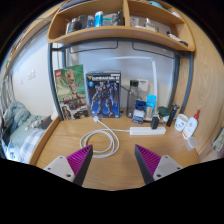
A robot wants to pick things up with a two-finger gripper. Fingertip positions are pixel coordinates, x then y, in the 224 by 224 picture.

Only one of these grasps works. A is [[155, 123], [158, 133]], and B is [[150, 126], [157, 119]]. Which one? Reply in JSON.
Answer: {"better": "B", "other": "finger_hits_object"}

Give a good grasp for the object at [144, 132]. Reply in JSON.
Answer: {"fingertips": [[150, 125], [160, 124]]}

